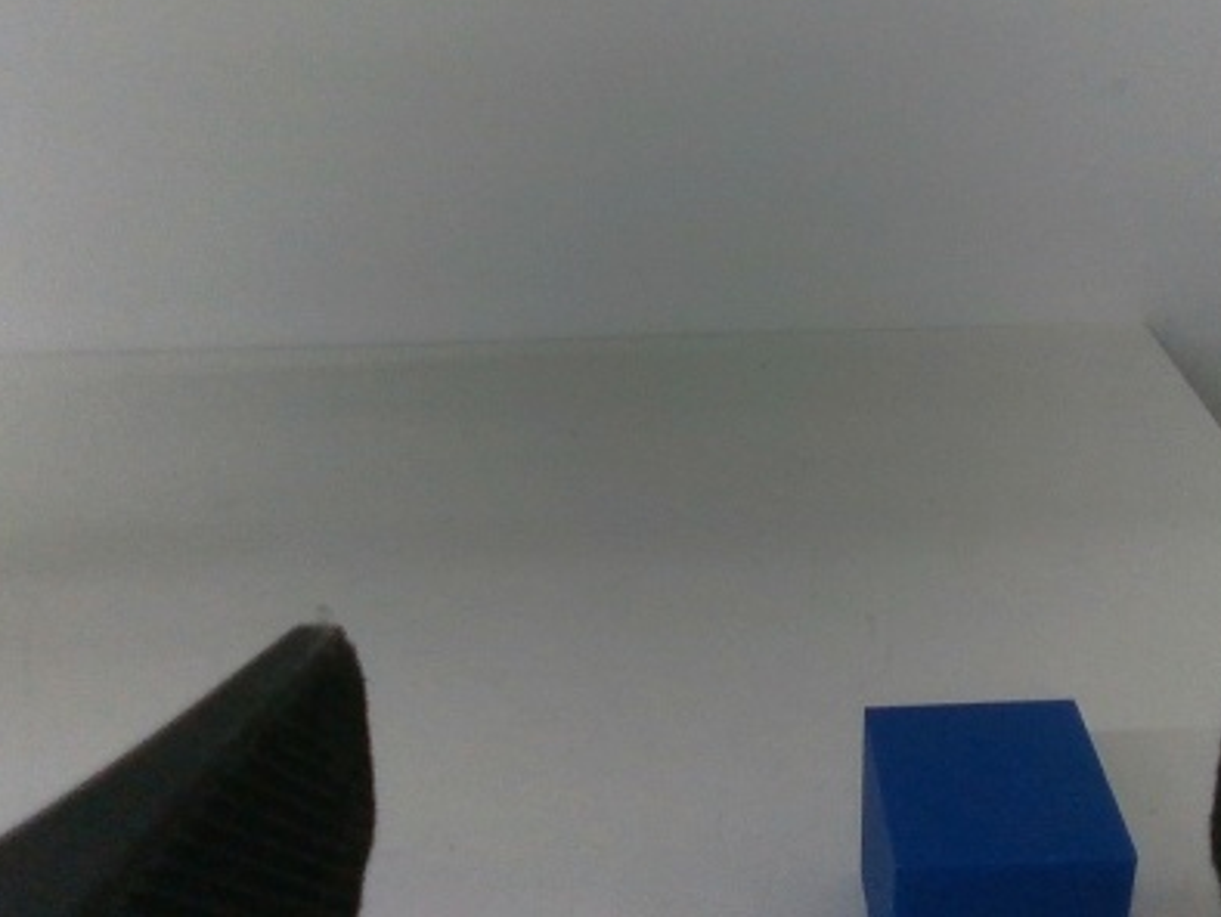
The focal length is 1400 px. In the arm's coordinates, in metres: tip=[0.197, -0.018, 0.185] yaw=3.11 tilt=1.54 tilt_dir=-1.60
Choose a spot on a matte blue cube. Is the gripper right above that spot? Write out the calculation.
Matte blue cube: at (993, 834)
Where the gripper would land: below the picture
Error right in the picture ≈ 0.048 m
Error up in the picture ≈ 0.145 m
Picture right, in the arm's axes = (cos(yaw), sin(yaw)) = (cos(3.11), sin(3.11)) = (-1.000, 0.032)
Picture up, in the arm's axes = (-sin(yaw), cos(yaw)) = (-0.032, -1.000)
Move = error right · picture right + error up · picture up = 0.048 · (-1.000, 0.032) + 0.145 · (-0.032, -1.000) = (-0.053, -0.143) m
Goal = tip + move = (0.197, -0.018) + (-0.053, -0.143) = (0.144, -0.161) m
Length of the move = √((-0.053)² + (-0.143)²) = 0.153 m
Lined up (within 0.02 m)? 0.153 ≥ 0.02, so no
